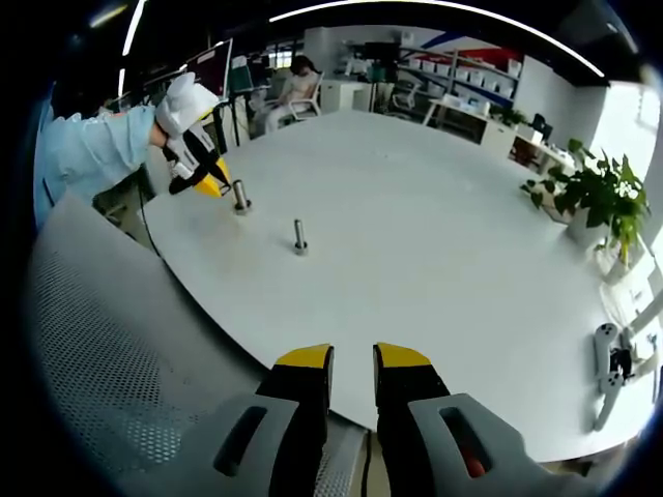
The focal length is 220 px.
Quick one: the point at (375, 120) or the point at (378, 133), which is farther out from the camera? Answer in a sentence.
=> Between the point at (375, 120) and the point at (378, 133), the one that lies farther from the camera is the point at (375, 120).
Quick one: the point at (203, 262) or the point at (231, 138), which is farther out from the camera? Answer in a sentence.
=> Between the point at (203, 262) and the point at (231, 138), the one that lies farther from the camera is the point at (231, 138).
Quick one: the point at (211, 93) or the point at (366, 426), which is farther out from the camera? Answer in a sentence.
=> Between the point at (211, 93) and the point at (366, 426), the one that lies farther from the camera is the point at (211, 93).
From the camera, how far is the point at (339, 86)? Roughly is fine. Answer in a sentence.
=> Seen from the camera, the point at (339, 86) lies at a depth of 282 cm.
